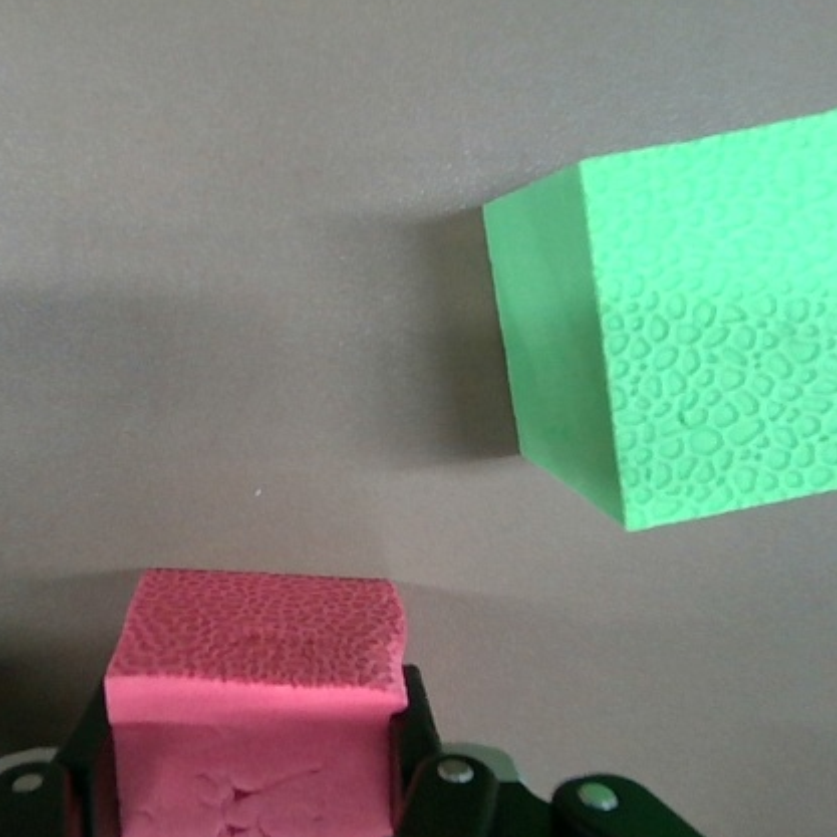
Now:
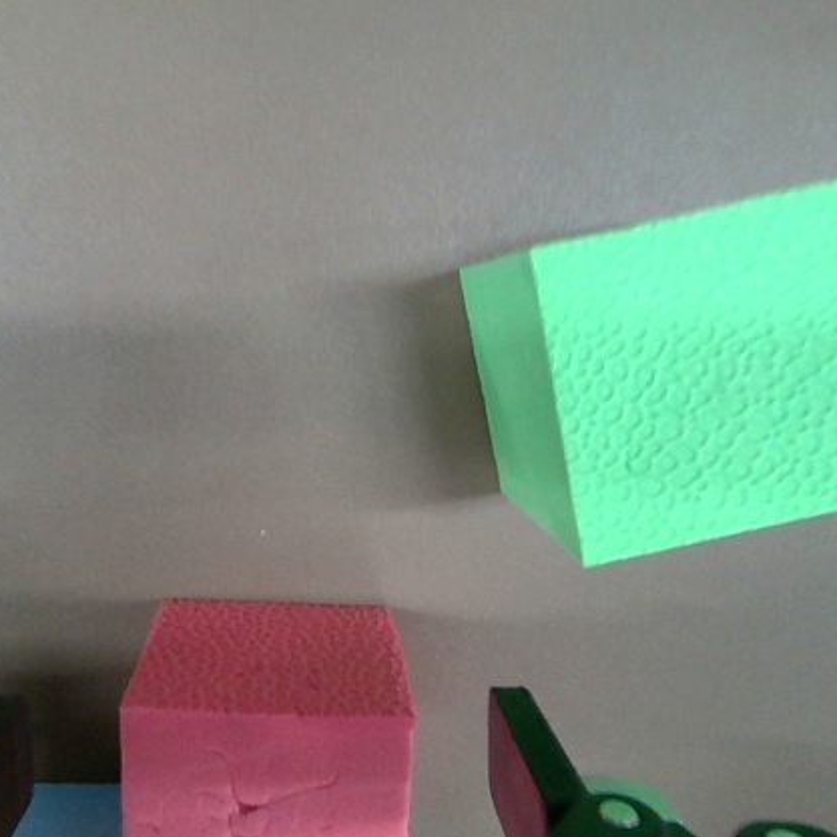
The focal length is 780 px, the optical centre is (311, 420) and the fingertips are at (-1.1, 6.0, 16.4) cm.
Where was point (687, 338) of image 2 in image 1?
[754, 271]
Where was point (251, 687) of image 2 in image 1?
[246, 657]
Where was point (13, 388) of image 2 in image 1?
out of view
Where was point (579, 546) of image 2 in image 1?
[621, 508]
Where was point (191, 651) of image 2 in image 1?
[180, 619]
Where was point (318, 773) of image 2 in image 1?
[310, 755]
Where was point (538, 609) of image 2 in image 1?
[556, 582]
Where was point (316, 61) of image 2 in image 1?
out of view
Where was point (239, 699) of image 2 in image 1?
[234, 669]
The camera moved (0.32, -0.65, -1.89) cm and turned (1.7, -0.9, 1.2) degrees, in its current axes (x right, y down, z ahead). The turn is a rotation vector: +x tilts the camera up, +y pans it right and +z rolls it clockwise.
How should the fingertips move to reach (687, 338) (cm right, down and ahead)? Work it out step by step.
Same point in image 1: (754, 271)
Lens distortion: small
Without the rotation = (754, 271) rotated by (-1.7, 0.9, -1.2) degrees = (765, 284)
Parallax in x = 765 - 687 = 78 px
Pixels from centre = 765 - 311 = 454 px
Depth = (focal length * move right - pixels from centre * move ahead) / parallax = (780 * 0.32 - 454 * (-1.89)) / 78 = (249.6 - (-858.06)) / 78 = 1107.66 / 78 = 14.2 cm
Right of the camera = (x - centre x) * depth / focal length = (687 - 311) * 14.2 / 780 = 6.8 cm
Down from the camera = (y - centre y) * depth / focal length = (338 - 420) * 14.2 / 780 = -1.5 cm
Offset = (right, down, depth) - fingertips = (6.8, -1.5, 14.2) - (-1.1, 6.0, 16.4) = (7.9, -7.5, -2.2) cm
Would the fingertips close on that exact spot? no
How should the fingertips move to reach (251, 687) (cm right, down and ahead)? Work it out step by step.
Same point in image 1: (246, 657)
Lens distortion: small, but the shift is too small to rely on once the turn is undone
Estimated depth ~ 15.7 cm
Right of the camera = (x - centre x) * depth / focal length = (251 - 311) * 15.7 / 780 = -1.2 cm
Down from the camera = (y - centre y) * depth / focal length = (687 - 420) * 15.7 / 780 = 5.4 cm
Offset = (right, down, depth) - fingertips = (-1.2, 5.4, 15.7) - (-1.1, 6.0, 16.4) = (-0.1, -0.6, -0.7) cm
Would the fingertips close on that exact spot? yes
